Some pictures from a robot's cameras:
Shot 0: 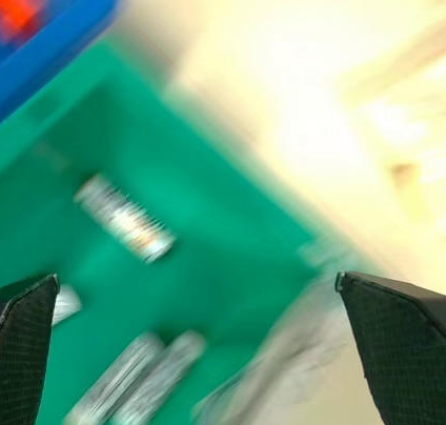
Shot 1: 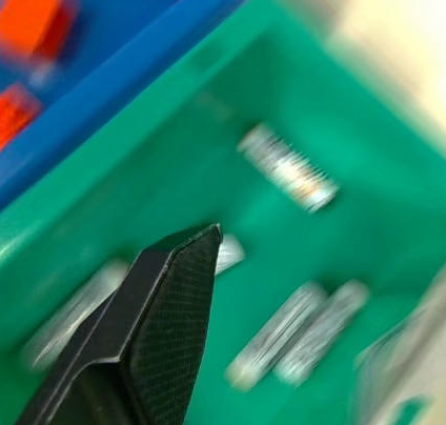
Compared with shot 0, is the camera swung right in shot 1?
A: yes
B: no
B
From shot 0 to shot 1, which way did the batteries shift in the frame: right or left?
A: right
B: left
A
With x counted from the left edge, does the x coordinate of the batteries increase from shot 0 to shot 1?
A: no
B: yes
B
